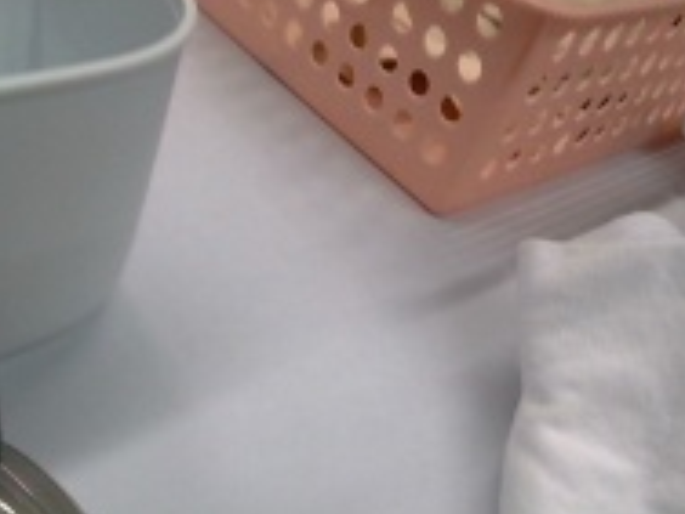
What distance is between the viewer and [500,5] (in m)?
0.233

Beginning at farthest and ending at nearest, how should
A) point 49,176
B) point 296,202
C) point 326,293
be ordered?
point 296,202
point 326,293
point 49,176

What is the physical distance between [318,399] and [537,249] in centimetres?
6.9

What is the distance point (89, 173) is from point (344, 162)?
0.146 meters

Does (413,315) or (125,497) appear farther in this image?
(413,315)

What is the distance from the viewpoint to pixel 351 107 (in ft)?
0.958

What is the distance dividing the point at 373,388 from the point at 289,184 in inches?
3.41

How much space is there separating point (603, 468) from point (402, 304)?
3.06 inches

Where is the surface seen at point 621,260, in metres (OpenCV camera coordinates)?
(0.070, 0.001, 0.202)

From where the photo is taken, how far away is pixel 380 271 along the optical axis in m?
0.249

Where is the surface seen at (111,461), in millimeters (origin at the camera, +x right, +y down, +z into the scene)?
(-51, 45, 169)

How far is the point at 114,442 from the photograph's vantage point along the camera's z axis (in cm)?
17.3

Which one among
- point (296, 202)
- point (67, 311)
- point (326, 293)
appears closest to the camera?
point (67, 311)

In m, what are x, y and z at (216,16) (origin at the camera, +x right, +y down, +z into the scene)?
(-0.053, -0.100, 0.333)

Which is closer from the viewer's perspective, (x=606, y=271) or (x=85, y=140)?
(x=85, y=140)

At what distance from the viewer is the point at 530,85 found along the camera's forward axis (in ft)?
0.810

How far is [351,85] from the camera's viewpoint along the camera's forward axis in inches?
11.40

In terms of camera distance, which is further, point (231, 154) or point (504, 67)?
point (231, 154)

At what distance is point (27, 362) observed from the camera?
0.181m

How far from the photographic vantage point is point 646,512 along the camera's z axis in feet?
0.607

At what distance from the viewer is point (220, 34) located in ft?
1.090

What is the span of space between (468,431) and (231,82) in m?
0.167

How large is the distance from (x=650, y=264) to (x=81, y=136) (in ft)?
0.454
